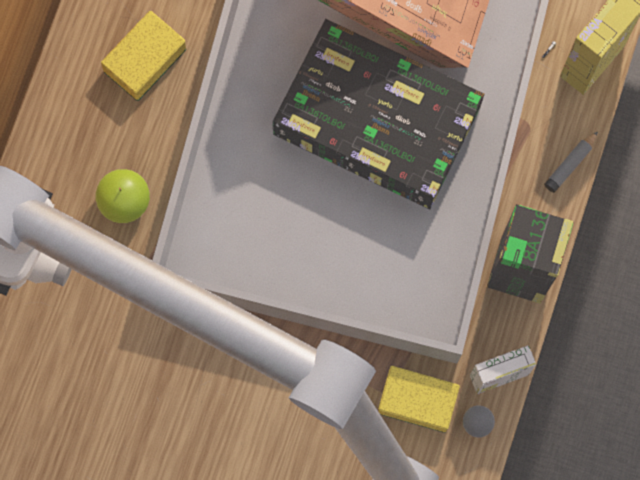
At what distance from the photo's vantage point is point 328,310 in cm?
264.0

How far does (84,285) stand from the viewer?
2647 millimetres

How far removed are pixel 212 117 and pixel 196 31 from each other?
0.120 m

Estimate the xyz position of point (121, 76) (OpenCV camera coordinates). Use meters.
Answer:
(-0.255, -0.210, 2.664)

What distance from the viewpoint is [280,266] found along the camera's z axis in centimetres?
265.2

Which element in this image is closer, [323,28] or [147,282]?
[147,282]

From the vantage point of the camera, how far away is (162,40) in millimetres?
2675

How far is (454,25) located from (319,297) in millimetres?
387

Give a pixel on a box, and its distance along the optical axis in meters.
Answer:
[377,113], 2.627 meters

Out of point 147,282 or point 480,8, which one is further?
point 480,8

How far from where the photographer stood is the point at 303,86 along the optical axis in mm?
2633

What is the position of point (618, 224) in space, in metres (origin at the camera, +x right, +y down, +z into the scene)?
(0.482, -0.025, 3.348)

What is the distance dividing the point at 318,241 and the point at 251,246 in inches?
3.39

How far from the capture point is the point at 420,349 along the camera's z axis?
2.598 m

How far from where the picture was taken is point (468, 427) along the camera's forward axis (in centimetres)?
258.2

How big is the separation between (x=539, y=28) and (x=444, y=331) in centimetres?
40.5

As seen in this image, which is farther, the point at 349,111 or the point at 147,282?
the point at 349,111

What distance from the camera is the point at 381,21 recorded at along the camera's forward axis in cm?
258.3
